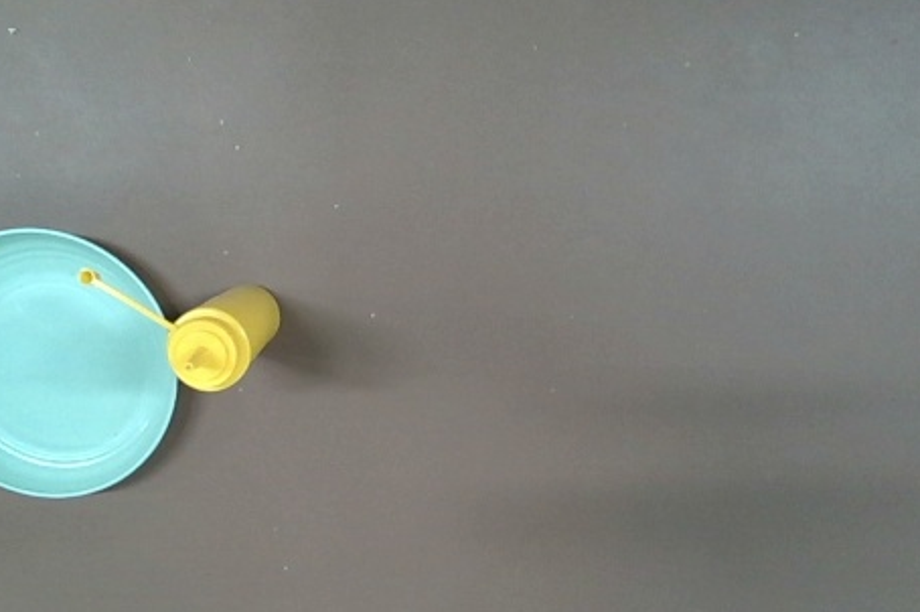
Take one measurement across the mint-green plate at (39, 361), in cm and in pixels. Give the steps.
Actual span ≈ 20.1 cm
Edge pixels: (10, 229), (69, 498)
Apparent span = √((69 − 10)² + (498 − 229)²) = 275 px
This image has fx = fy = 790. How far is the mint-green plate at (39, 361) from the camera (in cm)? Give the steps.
Depth = focal length × actual span / apparent span = 790 × 20.1 / 275 = 57.7 cm
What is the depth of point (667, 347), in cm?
56.8
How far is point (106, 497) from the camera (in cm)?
61.3
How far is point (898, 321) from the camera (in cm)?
55.7
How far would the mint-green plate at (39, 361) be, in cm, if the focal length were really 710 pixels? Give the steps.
Depth = focal length × actual span / apparent span = 710 × 20.1 / 275 = 51.9 cm
